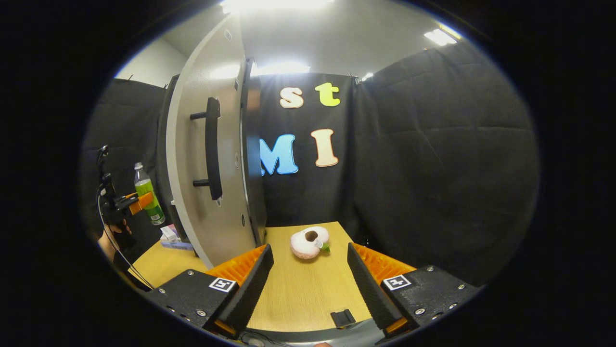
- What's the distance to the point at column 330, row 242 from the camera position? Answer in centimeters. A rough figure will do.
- 64 centimeters.
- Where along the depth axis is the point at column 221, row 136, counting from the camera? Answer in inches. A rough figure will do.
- 10 inches.
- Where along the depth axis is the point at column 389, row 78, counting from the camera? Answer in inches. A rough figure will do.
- 26 inches.
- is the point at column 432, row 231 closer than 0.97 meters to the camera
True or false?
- True.
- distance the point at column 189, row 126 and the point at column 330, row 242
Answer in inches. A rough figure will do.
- 27 inches.
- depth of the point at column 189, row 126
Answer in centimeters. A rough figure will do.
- 13 centimeters.
